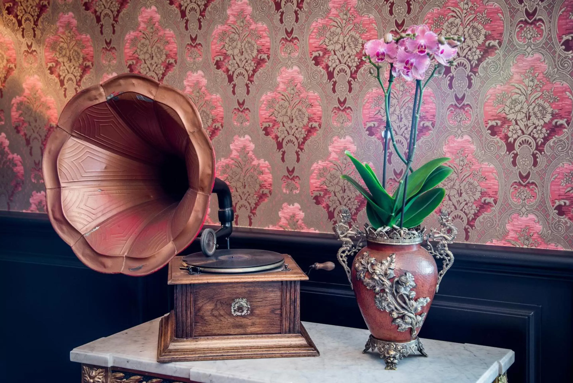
The actual distance between the wooden gramophone case at [234, 316] and the orchid plant at [429, 174] is close to 0.59 metres.
The photo places the ornate ceramic vase at [394, 281] at a depth of 1.77 metres.
The photo places the vase base foot at a depth of 1.82 metres.
Measured from the camera, the wooden gramophone case is 1.92 metres away.
The range from the camera to the spot at pixel [522, 269] is 2.02 metres.
